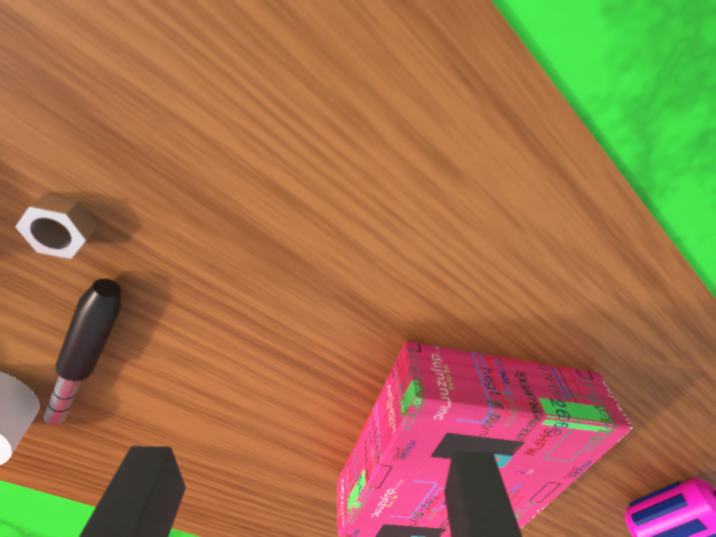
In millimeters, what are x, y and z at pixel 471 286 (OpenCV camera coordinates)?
(33, 5, 126)

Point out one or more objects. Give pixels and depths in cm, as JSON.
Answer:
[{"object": "screwdriver", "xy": [675, 511], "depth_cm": 19.5}, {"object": "box", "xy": [471, 414], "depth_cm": 12.5}, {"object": "nut", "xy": [50, 235], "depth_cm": 10.6}, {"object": "plug", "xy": [83, 345], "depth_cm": 11.8}]

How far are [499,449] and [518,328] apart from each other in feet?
0.127

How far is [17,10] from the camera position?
8.0cm

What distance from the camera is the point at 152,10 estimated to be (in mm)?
81

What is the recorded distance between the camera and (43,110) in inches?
3.57

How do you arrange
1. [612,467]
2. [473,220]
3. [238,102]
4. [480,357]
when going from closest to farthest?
[238,102] → [473,220] → [480,357] → [612,467]

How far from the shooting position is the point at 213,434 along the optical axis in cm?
16.4

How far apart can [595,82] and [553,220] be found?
0.034 m

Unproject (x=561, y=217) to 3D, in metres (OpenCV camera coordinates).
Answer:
(0.053, -0.013, 0.113)

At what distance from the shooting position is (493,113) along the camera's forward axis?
0.095m

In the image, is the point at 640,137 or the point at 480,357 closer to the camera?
the point at 640,137

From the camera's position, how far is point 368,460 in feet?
0.495

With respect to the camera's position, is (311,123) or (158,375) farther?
(158,375)

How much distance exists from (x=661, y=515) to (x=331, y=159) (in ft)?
0.729

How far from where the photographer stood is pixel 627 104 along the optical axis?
98mm

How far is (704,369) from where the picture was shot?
0.154m

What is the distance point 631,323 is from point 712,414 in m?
0.075
